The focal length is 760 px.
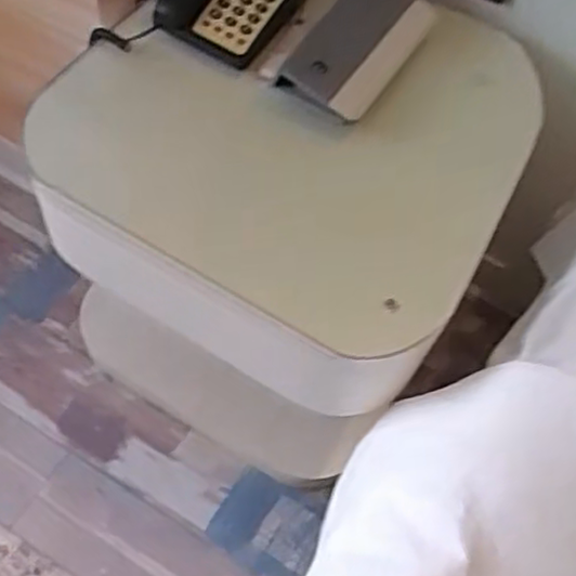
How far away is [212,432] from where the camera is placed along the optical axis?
52.38 inches

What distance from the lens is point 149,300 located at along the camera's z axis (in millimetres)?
974

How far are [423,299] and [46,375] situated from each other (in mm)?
814

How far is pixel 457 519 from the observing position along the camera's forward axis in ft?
2.426

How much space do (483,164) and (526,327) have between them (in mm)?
203

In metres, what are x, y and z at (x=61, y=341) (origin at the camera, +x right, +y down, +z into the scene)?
(-0.440, 0.104, 1.424)

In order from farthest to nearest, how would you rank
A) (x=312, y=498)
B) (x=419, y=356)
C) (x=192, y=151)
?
(x=312, y=498) → (x=192, y=151) → (x=419, y=356)

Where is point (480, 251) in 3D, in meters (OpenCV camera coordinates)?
(0.221, -0.038, 0.926)

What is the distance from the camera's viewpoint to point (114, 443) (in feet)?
4.328

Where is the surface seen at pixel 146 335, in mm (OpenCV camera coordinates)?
(-257, 86, 1349)

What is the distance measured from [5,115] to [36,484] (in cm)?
72.6

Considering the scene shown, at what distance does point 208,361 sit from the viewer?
129.8cm

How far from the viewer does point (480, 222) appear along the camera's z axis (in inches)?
36.79

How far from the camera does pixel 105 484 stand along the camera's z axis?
4.227 ft

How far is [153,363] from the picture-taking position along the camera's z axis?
4.404 ft

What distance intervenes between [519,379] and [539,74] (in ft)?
1.443

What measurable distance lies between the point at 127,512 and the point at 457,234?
73.9 centimetres

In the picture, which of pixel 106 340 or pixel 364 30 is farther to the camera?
pixel 106 340

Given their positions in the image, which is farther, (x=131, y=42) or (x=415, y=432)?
(x=131, y=42)

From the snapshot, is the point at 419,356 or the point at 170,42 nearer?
the point at 419,356

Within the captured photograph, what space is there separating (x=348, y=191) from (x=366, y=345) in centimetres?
20.6

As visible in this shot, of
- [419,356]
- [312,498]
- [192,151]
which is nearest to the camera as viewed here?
[419,356]

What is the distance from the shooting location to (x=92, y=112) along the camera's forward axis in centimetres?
101.0
